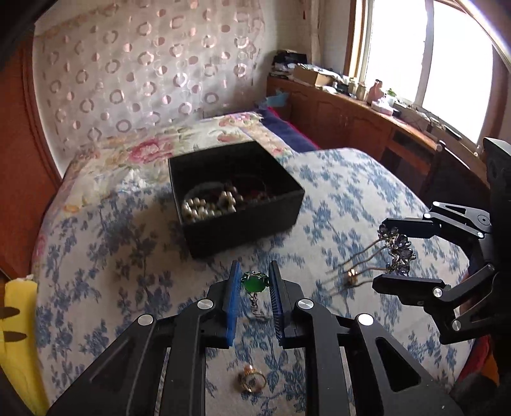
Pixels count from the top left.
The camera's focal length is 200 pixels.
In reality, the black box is 13.3 centimetres wide.
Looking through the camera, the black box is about 18.2 centimetres away.
